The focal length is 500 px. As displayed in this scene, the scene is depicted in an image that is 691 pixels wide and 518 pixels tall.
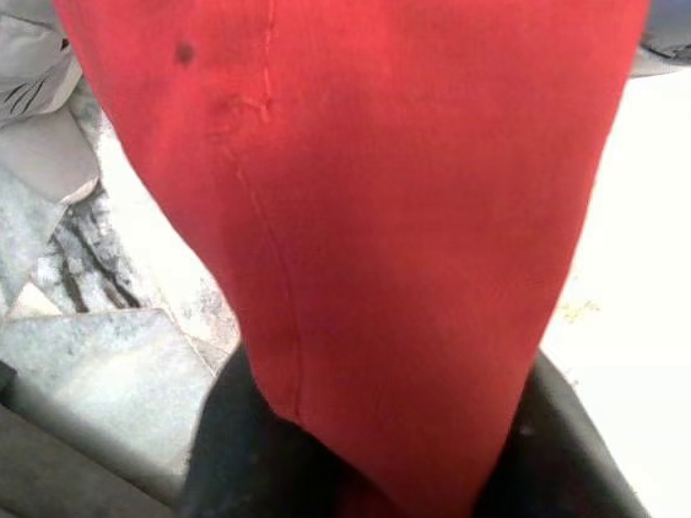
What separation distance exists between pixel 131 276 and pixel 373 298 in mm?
692

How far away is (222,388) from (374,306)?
0.074 feet

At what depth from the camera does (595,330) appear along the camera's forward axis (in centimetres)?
57.2

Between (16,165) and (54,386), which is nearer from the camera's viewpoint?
(16,165)

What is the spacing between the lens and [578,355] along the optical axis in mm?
582

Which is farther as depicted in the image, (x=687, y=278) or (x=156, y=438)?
(x=156, y=438)

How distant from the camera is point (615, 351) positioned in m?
0.579

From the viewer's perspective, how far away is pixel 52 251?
0.673 metres

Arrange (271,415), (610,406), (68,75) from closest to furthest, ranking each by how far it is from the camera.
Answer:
(271,415) < (68,75) < (610,406)

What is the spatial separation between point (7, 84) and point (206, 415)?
52.9 cm

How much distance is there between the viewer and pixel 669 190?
522 millimetres

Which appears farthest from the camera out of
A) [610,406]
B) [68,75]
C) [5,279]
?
[5,279]

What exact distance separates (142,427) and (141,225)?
1.030 feet

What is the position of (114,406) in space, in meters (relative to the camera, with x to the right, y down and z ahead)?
(-0.346, 0.221, 0.738)

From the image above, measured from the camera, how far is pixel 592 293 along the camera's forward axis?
0.560m

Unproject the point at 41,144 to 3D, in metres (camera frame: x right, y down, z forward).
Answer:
(-0.360, -0.135, 0.573)

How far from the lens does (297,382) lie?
0.060 m

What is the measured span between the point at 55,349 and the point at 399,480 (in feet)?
2.579

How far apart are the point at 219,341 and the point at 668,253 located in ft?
1.861

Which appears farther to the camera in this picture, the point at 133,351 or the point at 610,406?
the point at 133,351

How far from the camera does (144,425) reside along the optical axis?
74.8cm

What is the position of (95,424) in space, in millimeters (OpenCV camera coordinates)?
(-379, 250, 745)

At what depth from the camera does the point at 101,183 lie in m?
0.650
